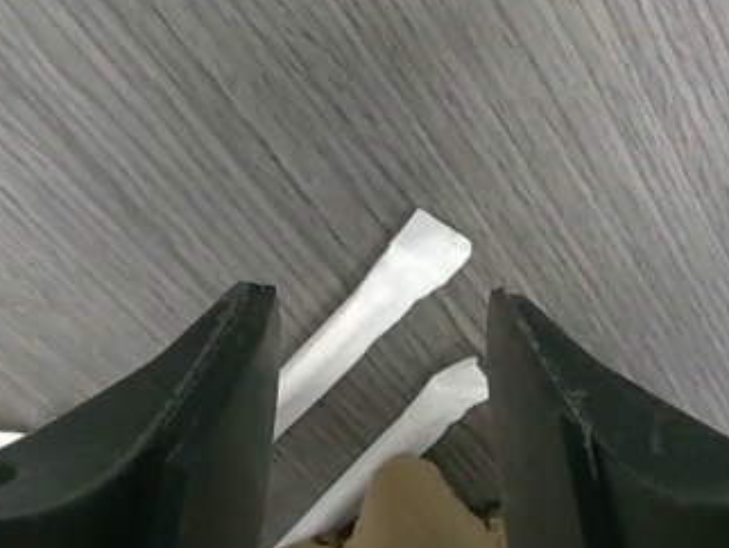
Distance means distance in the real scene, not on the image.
The point at 121,32 and the point at 542,26 are 0.073 m apart.
Seen from the camera, the point at 483,526 lies at a depth of 0.217 m.
The point at 121,32 is at a depth of 0.152 m.
